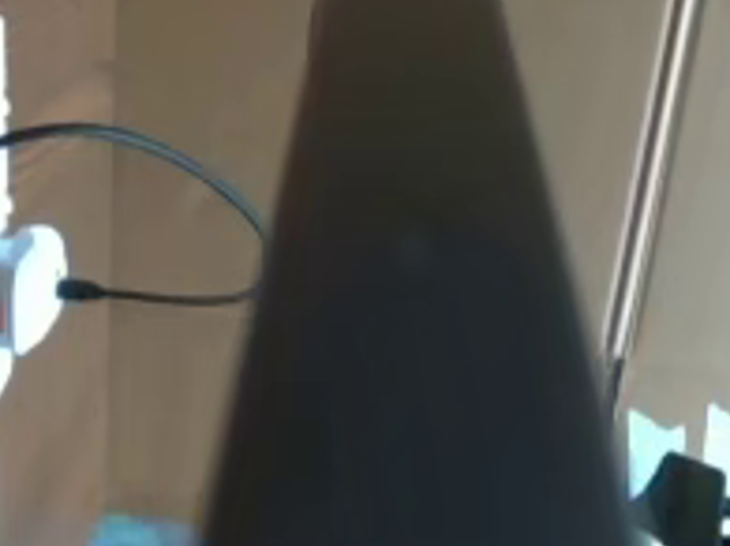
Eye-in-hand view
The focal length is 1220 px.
Question: Give me the direct distance from pixel x=716, y=13 to pixel x=170, y=31.
A: 3800 mm
B: 1818 mm
C: 870 mm
D: 416 mm
Answer: D

Question: depth from camera for pixel x=241, y=121
A: 1732 mm
B: 965 mm
Answer: B

Question: I want to know how far pixel x=140, y=446 is from the camera.
A: 1079 mm
B: 563 mm
Answer: A

Question: For the log: distance between pixel x=241, y=121 and pixel x=686, y=263?
A: 691 mm
B: 207 mm
C: 379 mm
Answer: C

Question: When you look at this picture and think about how far things are from the camera, which would you say is nearer, pixel x=159, y=536 or pixel x=170, y=31?
A: pixel x=170, y=31
B: pixel x=159, y=536
Answer: A

